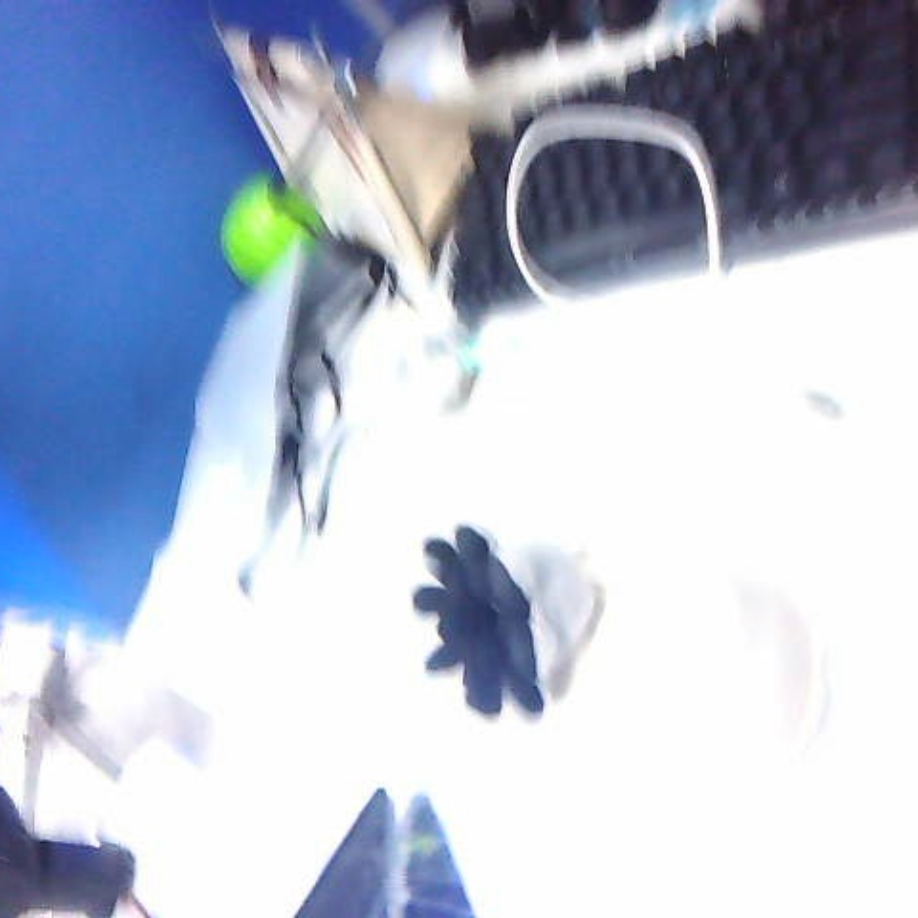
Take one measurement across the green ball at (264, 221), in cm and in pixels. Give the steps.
True size ≈ 7.2 cm
Opposite edges: (228, 258), (293, 193)
Size in pixels = sqrt((293 - 228)^2 + (258 - 193)^2) = 92 px
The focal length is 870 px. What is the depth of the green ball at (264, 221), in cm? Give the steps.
Distance = focal length * true size / size in pixels = 870 * 7.2 / 92 = 68.1 cm
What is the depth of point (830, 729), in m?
0.341
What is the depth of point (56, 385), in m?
0.633
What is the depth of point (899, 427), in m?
0.370
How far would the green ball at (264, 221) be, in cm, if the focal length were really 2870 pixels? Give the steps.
Distance = focal length * true size / size in pixels = 2870 * 7.2 / 92 = 224.6 cm
